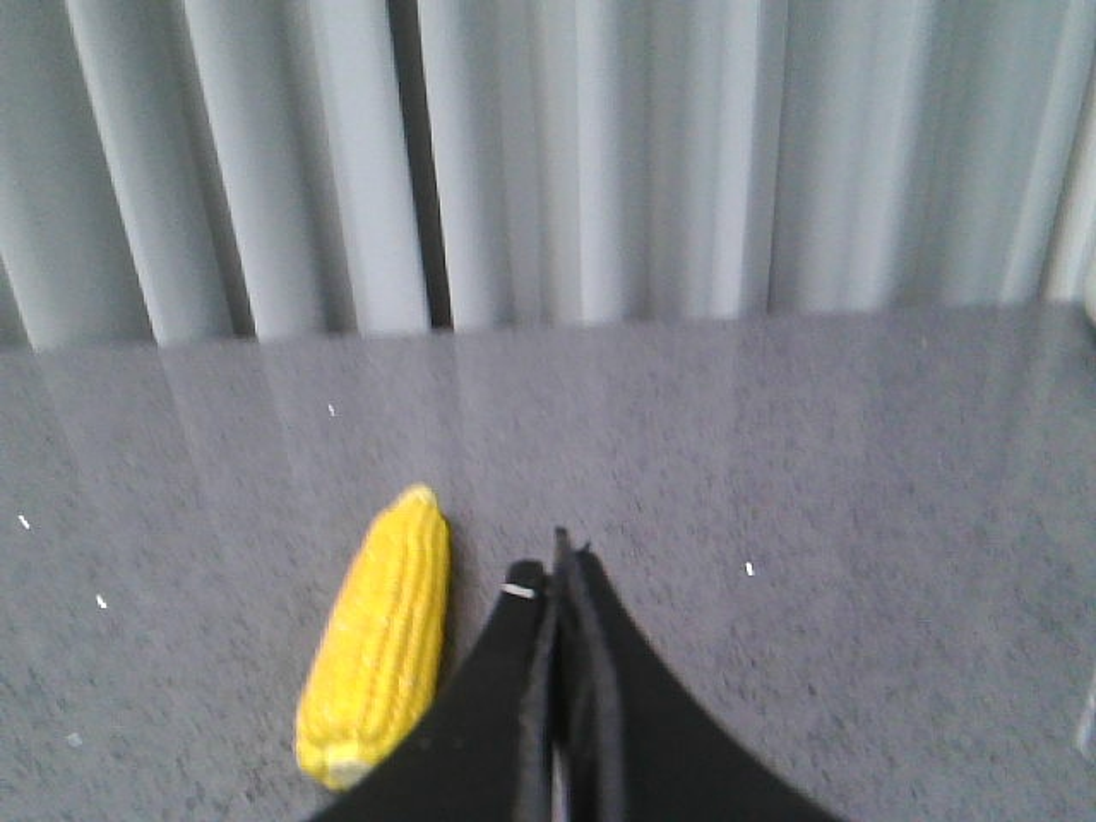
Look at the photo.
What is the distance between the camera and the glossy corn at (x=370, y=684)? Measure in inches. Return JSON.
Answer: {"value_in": 12.9}
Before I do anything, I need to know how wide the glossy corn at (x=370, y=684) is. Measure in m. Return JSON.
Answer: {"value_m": 0.050}
